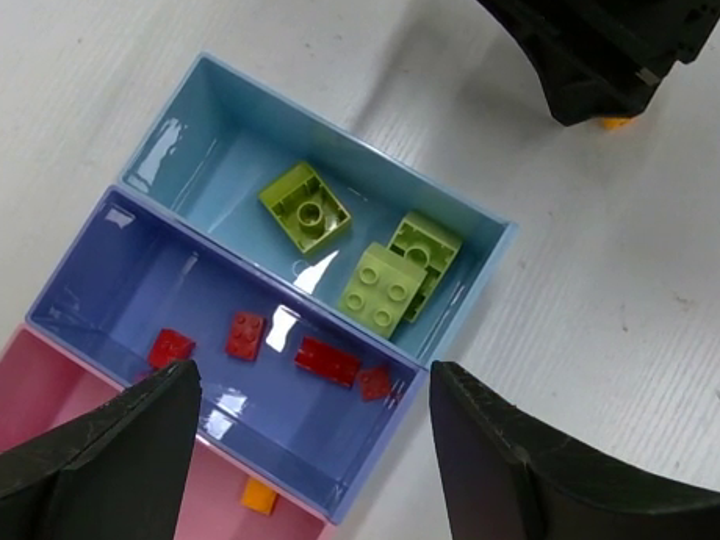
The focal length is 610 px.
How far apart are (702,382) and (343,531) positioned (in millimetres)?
204

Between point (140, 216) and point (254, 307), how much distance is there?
0.251ft

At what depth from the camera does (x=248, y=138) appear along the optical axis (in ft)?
1.136

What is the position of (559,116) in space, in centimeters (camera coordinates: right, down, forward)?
(10.7, -8.2, 33.8)

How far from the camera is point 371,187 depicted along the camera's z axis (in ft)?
1.048

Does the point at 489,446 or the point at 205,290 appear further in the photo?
the point at 205,290

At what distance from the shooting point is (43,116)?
0.359 m

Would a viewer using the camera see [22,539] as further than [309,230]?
No

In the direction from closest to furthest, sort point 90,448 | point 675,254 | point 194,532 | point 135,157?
point 90,448, point 135,157, point 194,532, point 675,254

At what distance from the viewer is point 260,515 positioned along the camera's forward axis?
31.3cm

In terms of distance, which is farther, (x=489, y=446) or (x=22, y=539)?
(x=489, y=446)

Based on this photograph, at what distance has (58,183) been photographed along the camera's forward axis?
0.351 meters

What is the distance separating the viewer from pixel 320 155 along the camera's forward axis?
1.051ft

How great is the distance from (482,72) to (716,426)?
229 mm

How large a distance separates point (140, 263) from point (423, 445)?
0.182 metres

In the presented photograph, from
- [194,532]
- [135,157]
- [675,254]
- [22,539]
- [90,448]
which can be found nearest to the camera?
[22,539]

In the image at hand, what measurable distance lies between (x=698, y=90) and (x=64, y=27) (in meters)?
0.370

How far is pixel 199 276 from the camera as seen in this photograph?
336 mm

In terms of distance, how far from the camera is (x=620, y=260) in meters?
0.337

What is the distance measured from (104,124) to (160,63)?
0.161 ft

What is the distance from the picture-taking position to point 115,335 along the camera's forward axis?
33.0 cm

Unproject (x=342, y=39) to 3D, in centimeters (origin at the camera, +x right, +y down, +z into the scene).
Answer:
(-1.1, -13.3, 36.4)

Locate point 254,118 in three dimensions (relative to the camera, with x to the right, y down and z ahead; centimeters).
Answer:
(-5.5, -7.8, 32.0)
